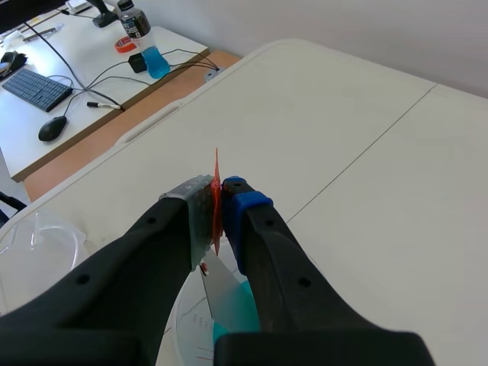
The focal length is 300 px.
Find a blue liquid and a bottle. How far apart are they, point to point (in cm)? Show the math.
Blue liquid: pixel (158, 66), depth ≈ 92.4 cm
Bottle: pixel (133, 17), depth ≈ 79.2 cm
Offset in the image plane ≈ 8.9 cm
Depth offset = 92.4 - 79.2 = 13.2 cm
Total distance = √(offset in the image plane² + depth offset²) = √(8.9² + 13.2²) = 15.9 cm
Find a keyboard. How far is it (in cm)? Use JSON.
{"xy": [40, 91], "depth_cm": 104.5}
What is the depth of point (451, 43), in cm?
43.8
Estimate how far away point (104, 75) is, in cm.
102.6
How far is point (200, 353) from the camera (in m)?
0.241
